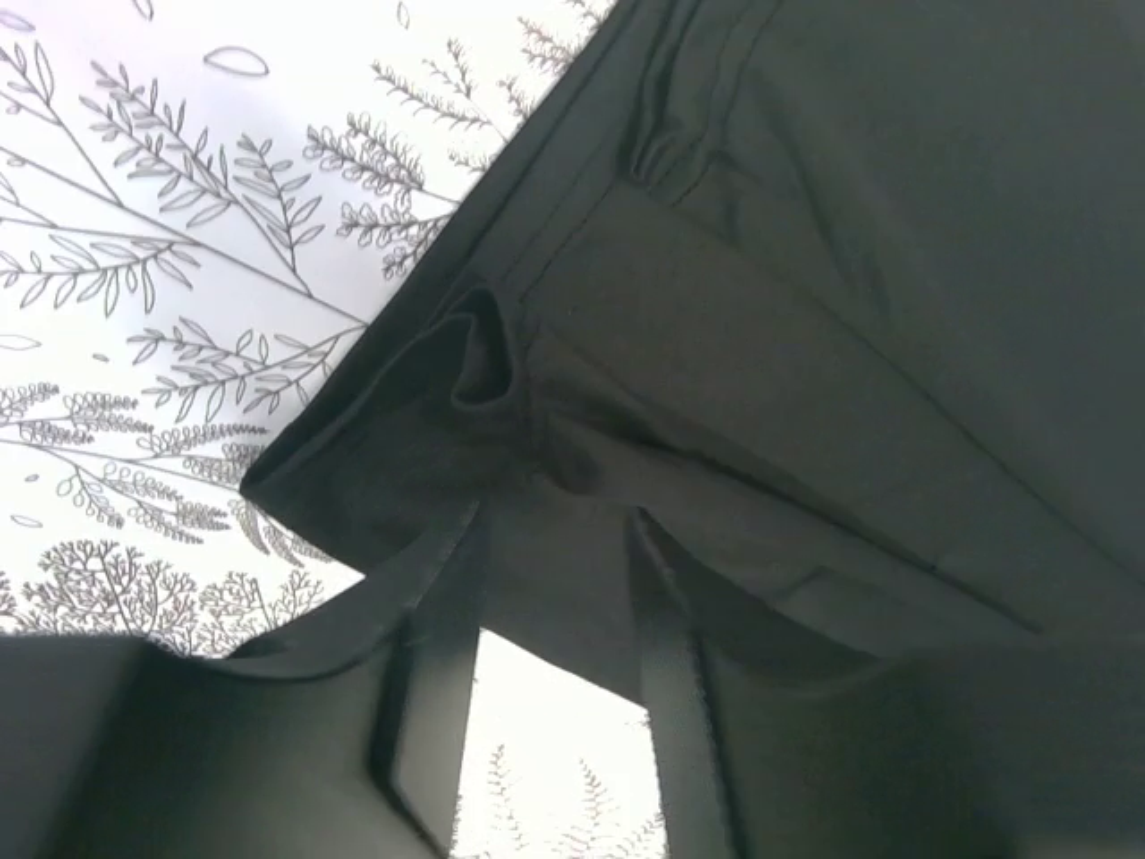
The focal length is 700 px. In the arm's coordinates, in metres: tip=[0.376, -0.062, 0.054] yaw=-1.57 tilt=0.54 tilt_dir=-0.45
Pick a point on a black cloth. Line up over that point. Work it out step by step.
Black cloth: at (789, 290)
Spot straight below the gripper: (517, 450)
Error right in the picture: about 0.072 m
Error up in the picture: about 0.039 m
Picture right, in the arm's axes = (cos(yaw), sin(yaw)) = (cos(-1.57), sin(-1.57)) = (0.001, -1.000)
Picture up, in the arm's axes = (-sin(yaw), cos(yaw)) = (1.000, 0.001)
Move = error right * picture right + error up * picture up = 0.072 * (0.001, -1.000) + 0.039 * (1.000, 0.001) = (0.039, -0.072) m
Goal = tip + move = (0.376, -0.062) + (0.039, -0.072) = (0.415, -0.134) m
Distance to move = sqrt(0.039^2 + (-0.072)^2) = 0.082 m
Lined up before the move (within 0.02 m)? 0.082 >= 0.02, so no
